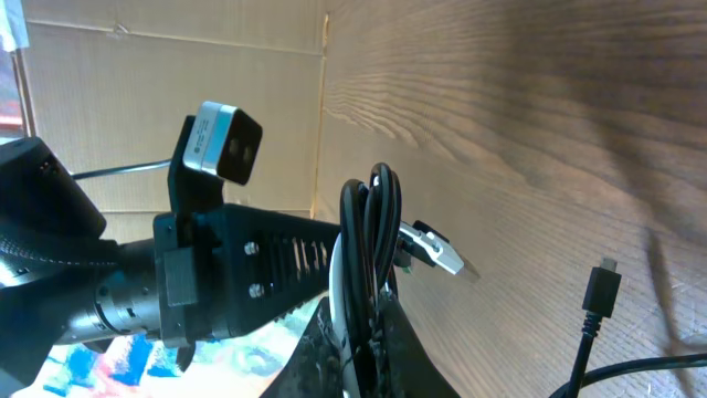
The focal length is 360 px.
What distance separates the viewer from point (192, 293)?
160 millimetres

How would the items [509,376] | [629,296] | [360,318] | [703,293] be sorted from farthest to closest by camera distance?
[509,376] → [629,296] → [703,293] → [360,318]

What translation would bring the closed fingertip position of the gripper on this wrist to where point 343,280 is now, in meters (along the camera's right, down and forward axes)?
(-0.002, -0.014, -0.005)

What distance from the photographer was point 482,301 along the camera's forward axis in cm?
28.1

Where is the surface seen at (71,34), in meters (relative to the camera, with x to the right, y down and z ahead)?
(-0.547, -0.319, 0.695)

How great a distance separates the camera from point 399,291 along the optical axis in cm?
42.8

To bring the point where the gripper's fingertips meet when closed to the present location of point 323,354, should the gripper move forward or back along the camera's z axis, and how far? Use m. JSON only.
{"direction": "back", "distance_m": 0.032}

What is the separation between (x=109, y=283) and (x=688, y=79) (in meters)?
0.293

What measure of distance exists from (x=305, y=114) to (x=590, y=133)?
725 millimetres

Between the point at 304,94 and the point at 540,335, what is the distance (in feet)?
2.421

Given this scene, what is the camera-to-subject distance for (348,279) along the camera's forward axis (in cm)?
8.9

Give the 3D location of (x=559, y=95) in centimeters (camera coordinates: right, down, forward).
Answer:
(12.6, -6.1, 21.4)

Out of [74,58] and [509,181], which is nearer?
[509,181]

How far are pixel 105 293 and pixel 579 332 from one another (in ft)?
0.859

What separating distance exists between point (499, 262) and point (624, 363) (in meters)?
0.097

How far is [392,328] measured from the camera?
0.071 metres

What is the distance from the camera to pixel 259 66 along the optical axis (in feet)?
2.624

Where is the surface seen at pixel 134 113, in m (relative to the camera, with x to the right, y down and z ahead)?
(-0.461, -0.179, 0.760)

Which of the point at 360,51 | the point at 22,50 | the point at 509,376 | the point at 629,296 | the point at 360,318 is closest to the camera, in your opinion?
the point at 360,318

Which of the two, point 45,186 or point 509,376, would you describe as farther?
point 509,376

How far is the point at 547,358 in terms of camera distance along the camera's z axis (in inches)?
8.66

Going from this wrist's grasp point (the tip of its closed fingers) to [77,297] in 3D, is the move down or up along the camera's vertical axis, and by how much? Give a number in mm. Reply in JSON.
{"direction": "down", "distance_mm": 19}

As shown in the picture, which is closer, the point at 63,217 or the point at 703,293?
the point at 703,293

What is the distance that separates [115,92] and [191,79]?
0.154 m

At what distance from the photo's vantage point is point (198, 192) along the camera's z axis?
19.8 cm

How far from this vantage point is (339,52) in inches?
27.88

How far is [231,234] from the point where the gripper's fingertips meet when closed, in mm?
95
